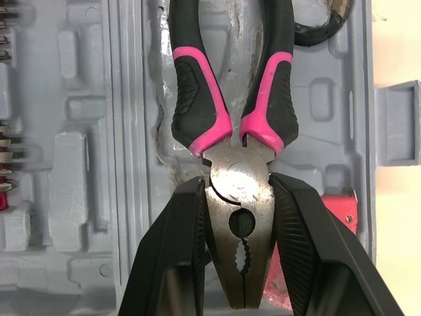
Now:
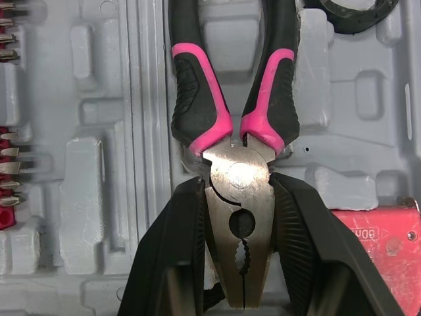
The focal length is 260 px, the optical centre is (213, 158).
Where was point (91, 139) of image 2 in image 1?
[77, 134]
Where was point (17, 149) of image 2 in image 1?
[9, 140]
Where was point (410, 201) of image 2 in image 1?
[351, 190]
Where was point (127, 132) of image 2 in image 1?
[109, 128]
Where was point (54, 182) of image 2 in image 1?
[43, 170]
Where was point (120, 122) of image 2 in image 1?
[102, 119]
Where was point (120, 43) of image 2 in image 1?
[104, 47]
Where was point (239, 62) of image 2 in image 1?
hidden
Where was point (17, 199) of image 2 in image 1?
[9, 185]
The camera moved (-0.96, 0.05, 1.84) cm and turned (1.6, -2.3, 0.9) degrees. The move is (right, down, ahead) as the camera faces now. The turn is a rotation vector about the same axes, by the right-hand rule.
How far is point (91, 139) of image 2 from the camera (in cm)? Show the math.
Same point in image 1: (77, 134)
Lens distortion: small
With the camera's turn undone = (77, 134) rotated by (-1.6, 2.3, -0.9) degrees = (90, 144)
Disparity in y = 144 − 139 = 5 px, too small to triangulate
Depth ≈ 11.7 cm
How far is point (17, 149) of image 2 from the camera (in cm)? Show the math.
Same point in image 1: (9, 140)
Lens distortion: too large to triangulate
Depth ≈ 12.2 cm
